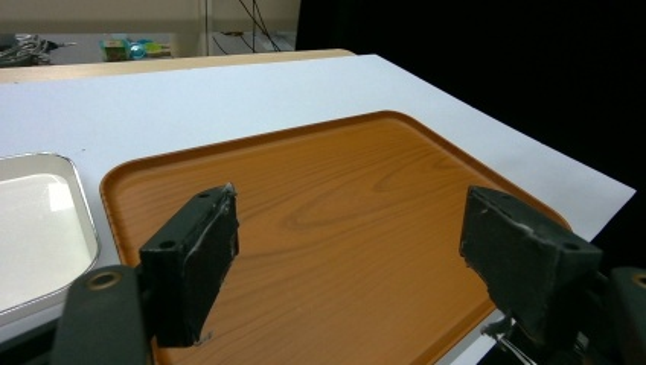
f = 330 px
**How much distance separates the camera from point <252, 222>? Measure in m.**
0.280

**What's the camera depth reading for point <111, 93>? Measure in m.**
0.404

**what is distance of point <194, 32> to the camera
Measure in m.**
1.480

**Between point <284, 336> and point <279, 84>, which is nearer the lens?**
point <284, 336>

**Is point <84, 55> farther from the camera than point <104, 233>, or is it the other way around?**
point <84, 55>

